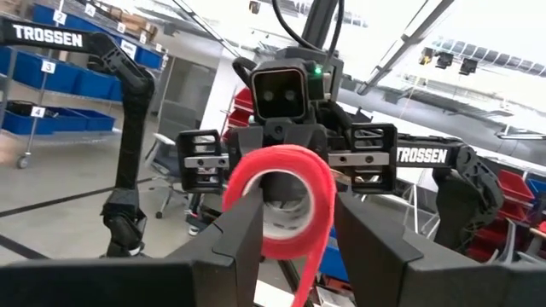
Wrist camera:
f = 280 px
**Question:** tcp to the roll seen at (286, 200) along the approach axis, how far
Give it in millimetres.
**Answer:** 12 mm

